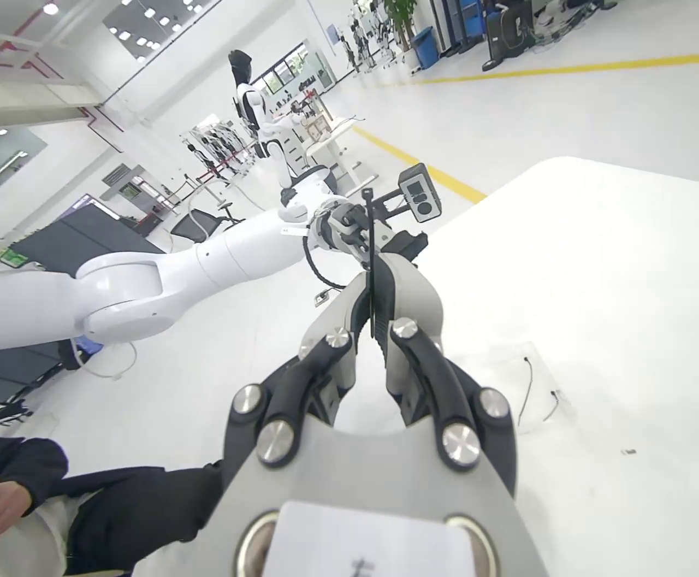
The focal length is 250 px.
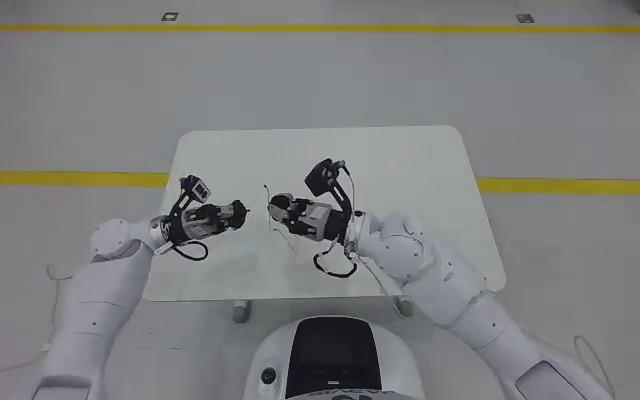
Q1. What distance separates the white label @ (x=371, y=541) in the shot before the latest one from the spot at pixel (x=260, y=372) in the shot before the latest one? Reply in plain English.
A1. The straight-line distance between the white label @ (x=371, y=541) in the shot before the latest one and the spot at pixel (x=260, y=372) in the shot before the latest one is 1.82 meters.

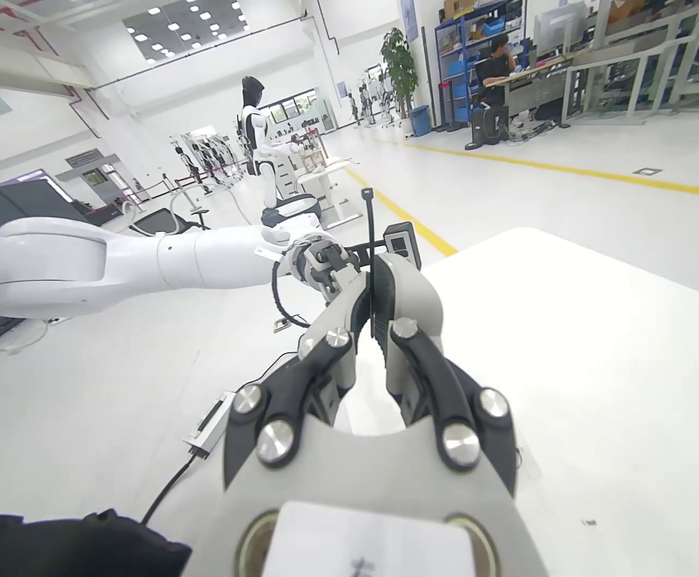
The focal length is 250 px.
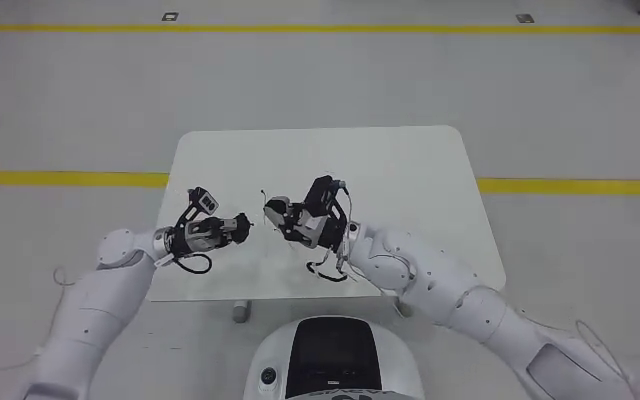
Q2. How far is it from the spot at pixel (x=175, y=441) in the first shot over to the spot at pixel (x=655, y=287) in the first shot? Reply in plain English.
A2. The vector from the spot at pixel (x=175, y=441) in the first shot to the spot at pixel (x=655, y=287) in the first shot has a length of 2.34 meters.

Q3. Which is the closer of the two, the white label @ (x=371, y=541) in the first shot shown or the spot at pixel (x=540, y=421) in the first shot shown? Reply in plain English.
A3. In the comparison between the white label @ (x=371, y=541) in the first shot shown and the spot at pixel (x=540, y=421) in the first shot shown, the closer to the camera is the white label @ (x=371, y=541) in the first shot shown.

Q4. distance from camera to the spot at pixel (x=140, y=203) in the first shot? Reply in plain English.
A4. The z-distance from the camera to the spot at pixel (x=140, y=203) in the first shot is 5.43 meters.

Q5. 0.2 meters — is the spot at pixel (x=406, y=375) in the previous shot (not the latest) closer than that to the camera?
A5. Yes.

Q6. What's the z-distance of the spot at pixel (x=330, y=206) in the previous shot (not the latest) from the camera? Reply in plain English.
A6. The z-distance from the camera to the spot at pixel (x=330, y=206) in the previous shot (not the latest) is 3.23 meters.

